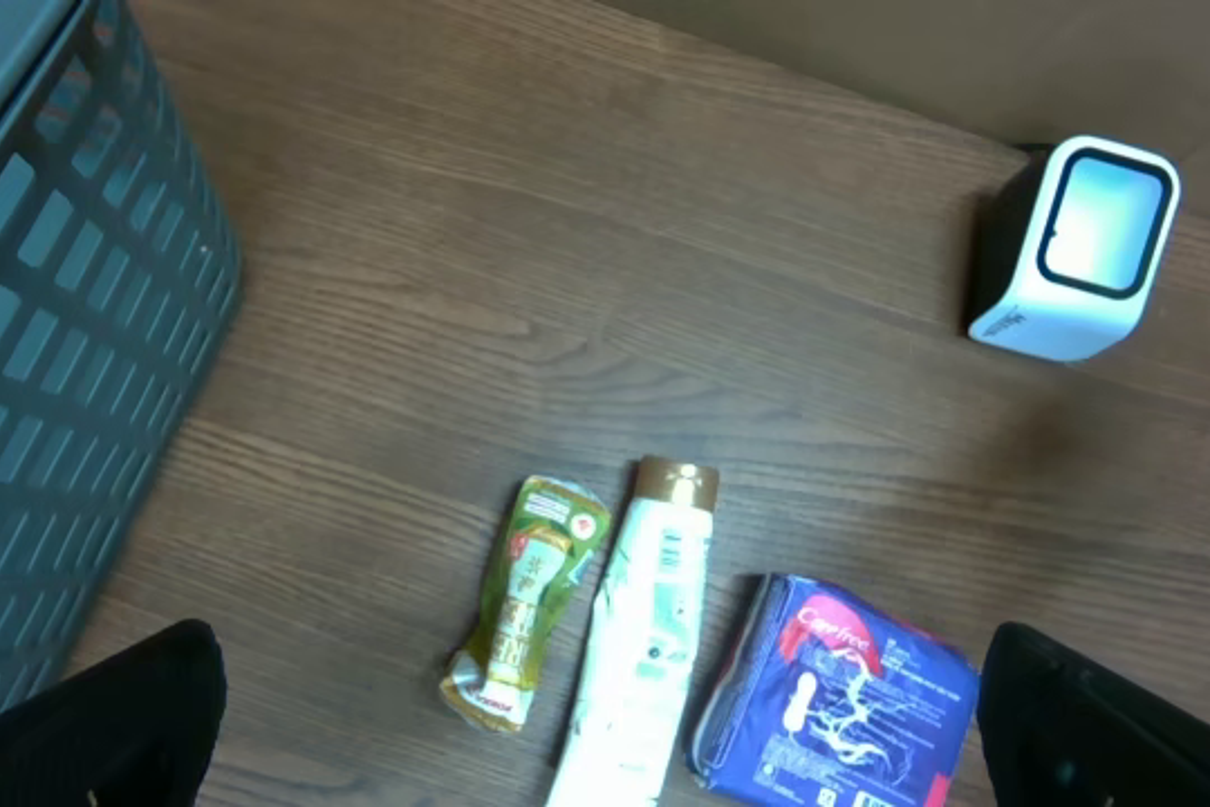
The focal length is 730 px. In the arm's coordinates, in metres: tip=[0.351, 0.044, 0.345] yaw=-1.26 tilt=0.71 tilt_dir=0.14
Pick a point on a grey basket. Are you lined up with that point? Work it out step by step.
Grey basket: pixel (57, 247)
Going straight down, the gripper lands at: (508, 602)
Offset right in the image ≈ -0.165 m
Offset up in the image ≈ 0.122 m
Image right, in the arm's axes = (cos(yaw), sin(yaw)) = (cos(-1.26), sin(-1.26)) = (0.306, -0.952)
Image up, in the arm's axes = (-sin(yaw), cos(yaw)) = (0.952, 0.306)
Move = offset right × image right + offset up × image up = -0.165 × (0.306, -0.952) + 0.122 × (0.952, 0.306) = (0.066, 0.194) m
New position = tip + move = (0.351, 0.044) + (0.066, 0.194) = (0.417, 0.238) m
Length of the move = √(0.066² + 0.194²) = 0.205 m
Lined up (within 0.02 m)? 0.205 ≥ 0.02, so no
